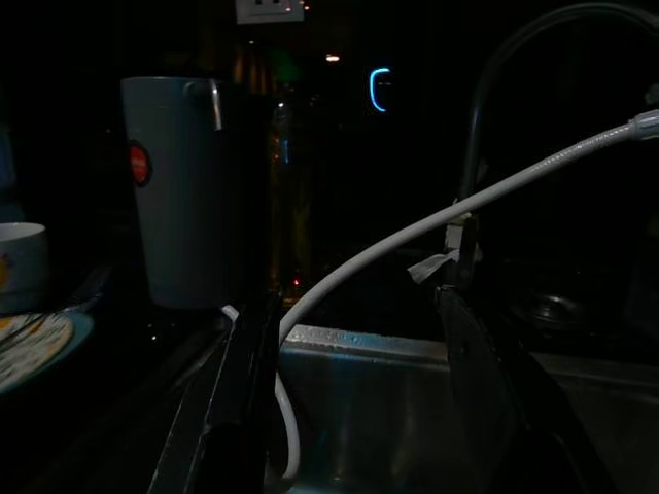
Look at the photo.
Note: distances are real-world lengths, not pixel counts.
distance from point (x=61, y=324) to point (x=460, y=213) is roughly 15.3 in
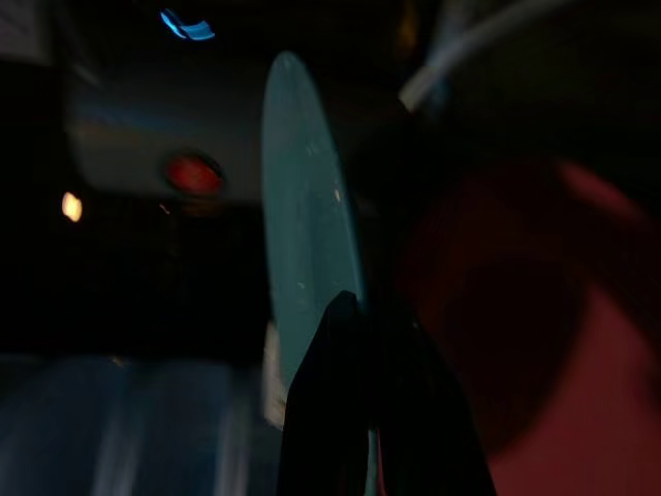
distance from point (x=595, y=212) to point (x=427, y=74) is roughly 8.6 in
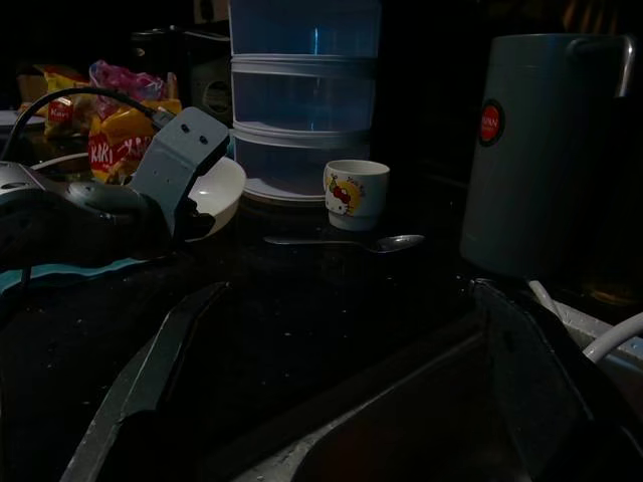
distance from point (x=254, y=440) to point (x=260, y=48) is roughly 22.2 in
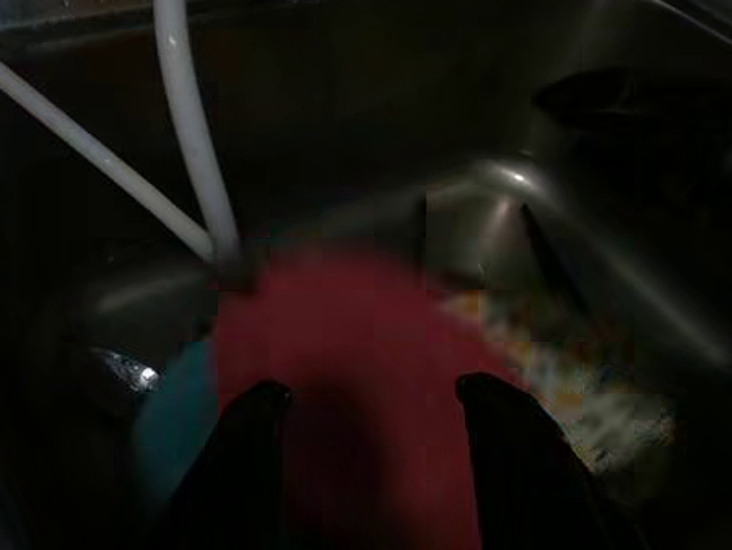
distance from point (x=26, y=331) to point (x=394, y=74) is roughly 11.9 in
